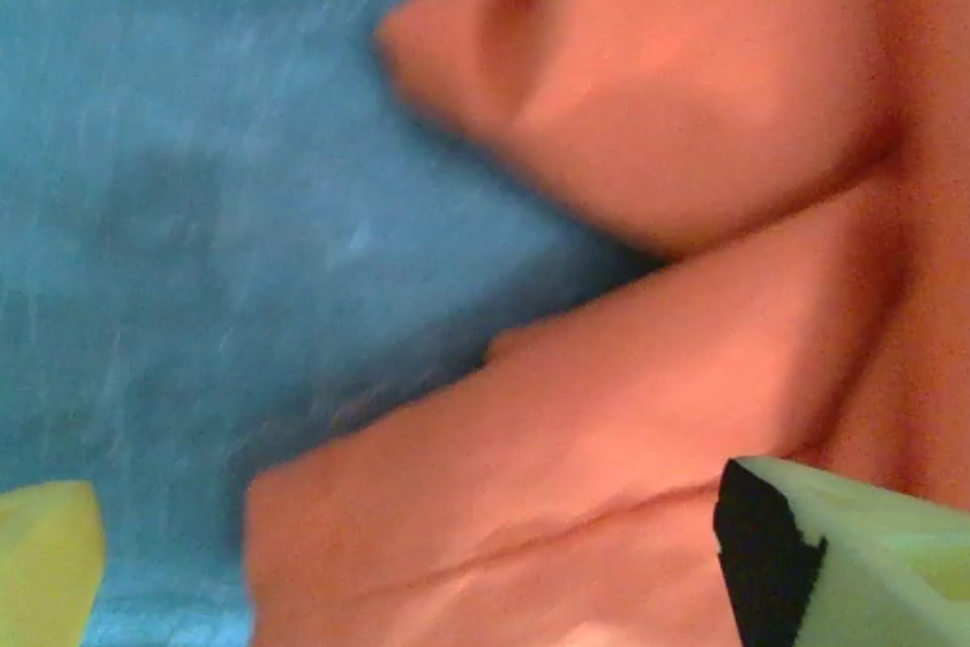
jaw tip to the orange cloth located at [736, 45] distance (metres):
0.12
